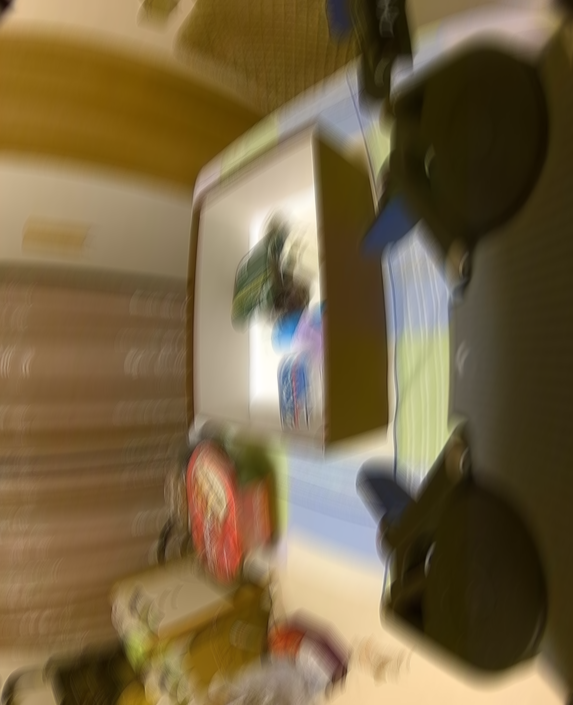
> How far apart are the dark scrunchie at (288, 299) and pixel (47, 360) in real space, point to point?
121.1 cm
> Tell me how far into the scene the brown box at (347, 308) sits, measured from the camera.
29.9 cm
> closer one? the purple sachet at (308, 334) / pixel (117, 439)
The purple sachet at (308, 334)
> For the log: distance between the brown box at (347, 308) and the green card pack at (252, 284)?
19.1 cm
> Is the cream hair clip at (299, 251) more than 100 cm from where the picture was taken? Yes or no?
No
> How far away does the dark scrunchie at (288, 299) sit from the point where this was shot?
42.8 cm
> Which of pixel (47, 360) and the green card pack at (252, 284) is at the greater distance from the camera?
Pixel (47, 360)
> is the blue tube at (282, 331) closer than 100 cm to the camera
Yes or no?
Yes
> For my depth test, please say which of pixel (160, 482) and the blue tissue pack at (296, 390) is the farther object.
Pixel (160, 482)
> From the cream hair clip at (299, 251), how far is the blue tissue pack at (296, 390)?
18.4 cm
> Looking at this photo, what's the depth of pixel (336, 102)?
39.9 cm
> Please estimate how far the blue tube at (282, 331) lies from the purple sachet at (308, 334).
4.7 cm
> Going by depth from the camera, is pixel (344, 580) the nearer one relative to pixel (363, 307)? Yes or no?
No
